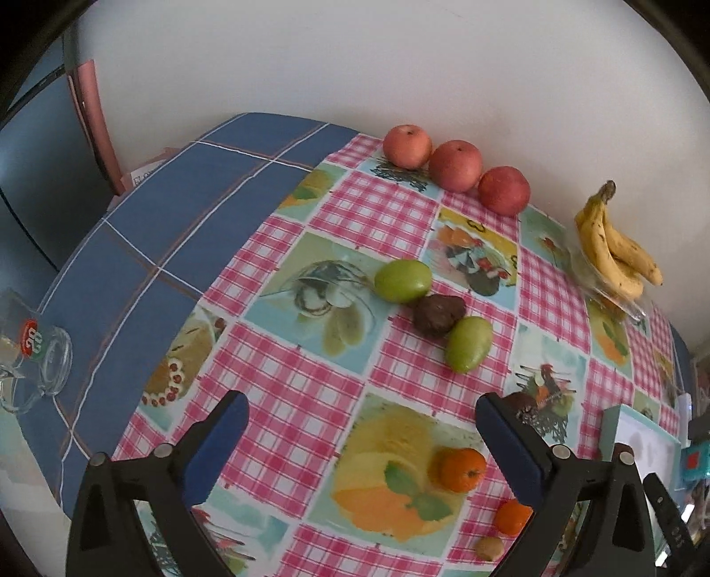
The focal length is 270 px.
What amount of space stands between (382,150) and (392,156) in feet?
0.188

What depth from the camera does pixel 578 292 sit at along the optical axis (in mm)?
298

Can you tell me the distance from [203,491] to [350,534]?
5.95 inches

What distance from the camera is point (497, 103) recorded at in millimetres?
278

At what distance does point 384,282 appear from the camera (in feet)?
0.750

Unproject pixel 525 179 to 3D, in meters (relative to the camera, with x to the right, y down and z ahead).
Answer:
(0.237, -0.189, 0.304)

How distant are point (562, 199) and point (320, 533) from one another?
54.8 cm

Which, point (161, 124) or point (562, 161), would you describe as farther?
point (161, 124)

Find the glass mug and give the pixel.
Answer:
[33,364]

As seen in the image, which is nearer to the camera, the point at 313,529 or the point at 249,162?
the point at 313,529

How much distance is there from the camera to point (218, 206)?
0.288 m

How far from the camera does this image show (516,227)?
0.339 metres

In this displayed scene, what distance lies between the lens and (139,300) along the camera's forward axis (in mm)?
218

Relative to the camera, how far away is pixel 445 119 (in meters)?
0.337

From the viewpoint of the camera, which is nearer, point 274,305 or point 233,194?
point 274,305

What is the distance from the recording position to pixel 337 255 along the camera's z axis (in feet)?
0.880

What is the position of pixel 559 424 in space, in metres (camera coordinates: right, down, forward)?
(0.208, 0.117, 0.208)

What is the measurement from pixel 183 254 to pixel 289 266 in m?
0.127
